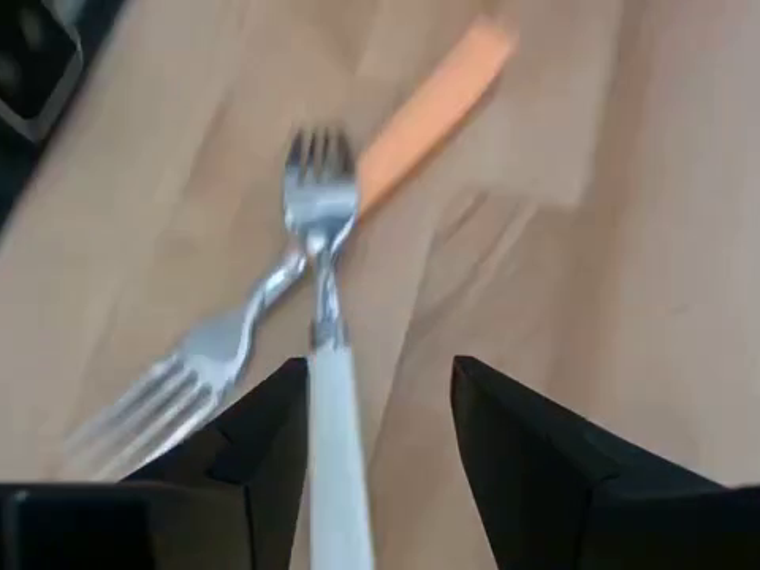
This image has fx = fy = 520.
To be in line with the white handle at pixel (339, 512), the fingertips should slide 1.0 centimetres left.
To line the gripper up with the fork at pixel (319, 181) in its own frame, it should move 1.7 centimetres left and 2.9 centimetres up.
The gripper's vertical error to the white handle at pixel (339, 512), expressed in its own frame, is 5.0 centimetres down.
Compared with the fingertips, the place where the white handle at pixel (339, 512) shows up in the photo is lower.
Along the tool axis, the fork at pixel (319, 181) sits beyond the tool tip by 7.4 centimetres.
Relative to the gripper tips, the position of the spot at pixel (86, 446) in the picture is lower.
